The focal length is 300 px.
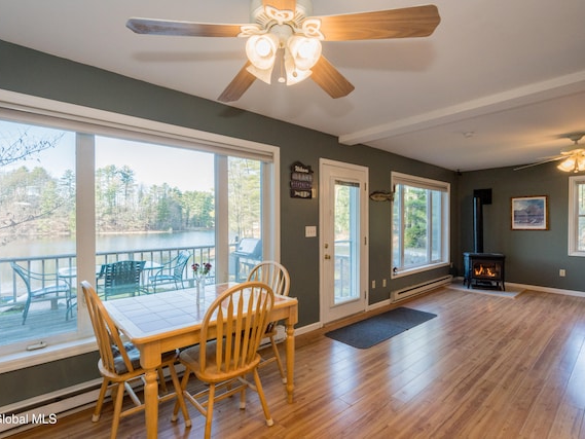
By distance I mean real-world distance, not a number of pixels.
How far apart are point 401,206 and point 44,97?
4855 millimetres

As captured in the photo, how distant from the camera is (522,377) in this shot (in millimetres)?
2609

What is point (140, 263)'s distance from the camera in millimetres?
2507

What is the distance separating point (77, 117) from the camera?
80.2 inches

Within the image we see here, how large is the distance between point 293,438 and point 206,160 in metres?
2.30

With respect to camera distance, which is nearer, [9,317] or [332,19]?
[332,19]

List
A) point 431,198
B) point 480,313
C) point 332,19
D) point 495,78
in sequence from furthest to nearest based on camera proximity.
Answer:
point 431,198, point 480,313, point 495,78, point 332,19

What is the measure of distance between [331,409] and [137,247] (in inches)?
76.5

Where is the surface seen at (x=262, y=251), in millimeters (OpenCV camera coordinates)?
(-328, 343, 3237)

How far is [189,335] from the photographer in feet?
5.59

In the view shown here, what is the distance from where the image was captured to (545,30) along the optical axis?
178cm

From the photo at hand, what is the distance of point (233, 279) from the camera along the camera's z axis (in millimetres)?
3027

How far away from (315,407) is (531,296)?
16.3 ft

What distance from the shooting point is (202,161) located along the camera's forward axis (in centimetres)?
281

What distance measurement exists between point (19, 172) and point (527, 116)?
4473mm

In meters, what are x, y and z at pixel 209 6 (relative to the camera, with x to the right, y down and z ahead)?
(-0.44, -1.10, 1.55)

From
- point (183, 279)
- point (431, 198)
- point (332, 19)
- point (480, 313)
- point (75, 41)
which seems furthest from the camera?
point (431, 198)

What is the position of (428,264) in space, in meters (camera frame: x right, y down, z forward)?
(2.57, 0.86, 5.85)

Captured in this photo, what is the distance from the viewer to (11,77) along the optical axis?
1813 mm

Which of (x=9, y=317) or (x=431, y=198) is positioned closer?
(x=9, y=317)

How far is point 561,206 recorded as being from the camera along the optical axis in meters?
5.44

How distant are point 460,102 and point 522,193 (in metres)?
4.15

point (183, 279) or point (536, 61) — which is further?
point (183, 279)
